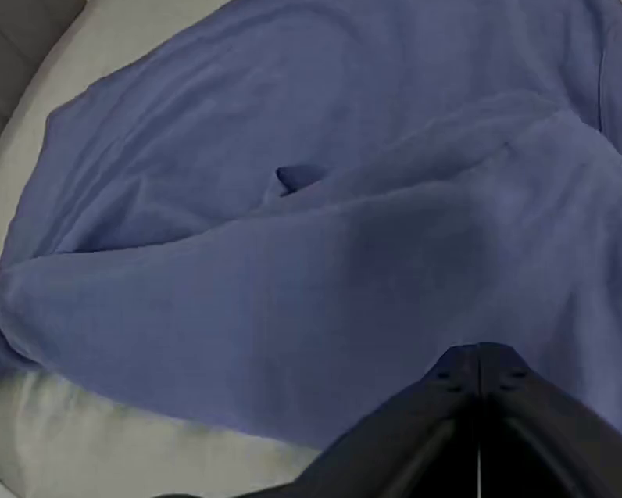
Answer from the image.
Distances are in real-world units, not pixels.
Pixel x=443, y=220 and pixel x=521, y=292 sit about 4 cm from each other.
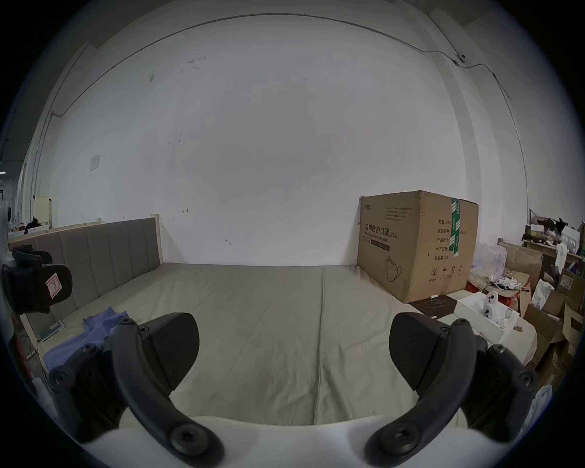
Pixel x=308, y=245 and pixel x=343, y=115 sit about 99 cm from each other.
